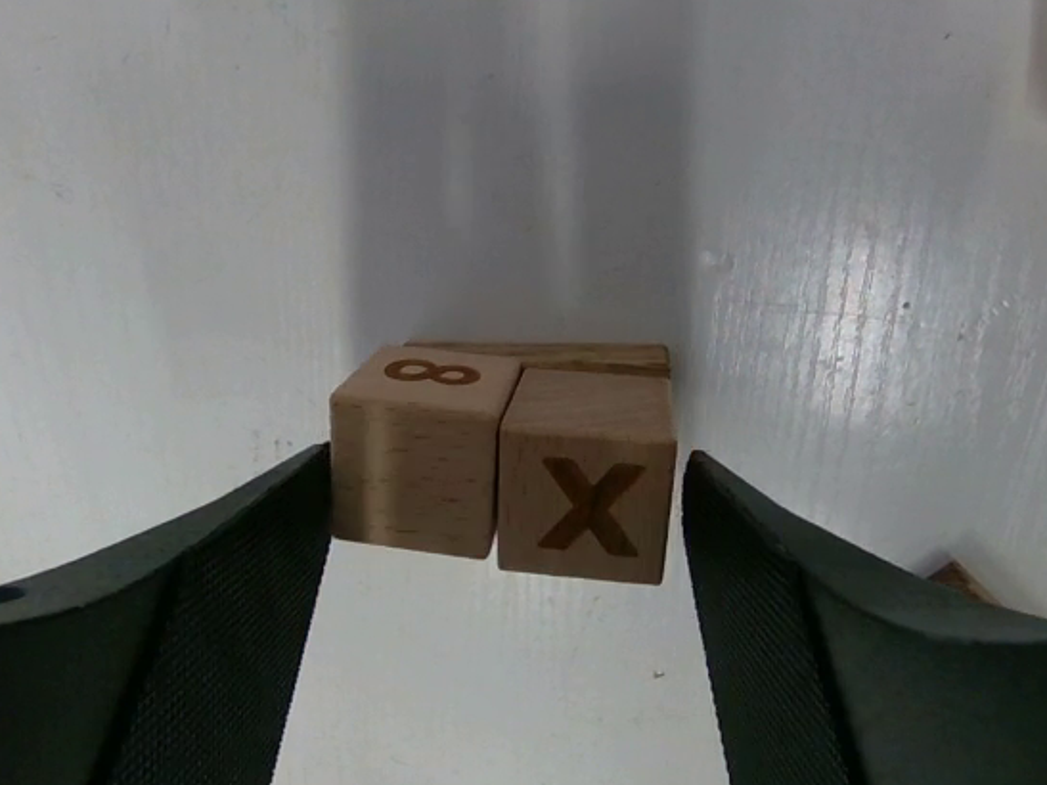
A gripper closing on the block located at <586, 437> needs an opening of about 29 millimetres.
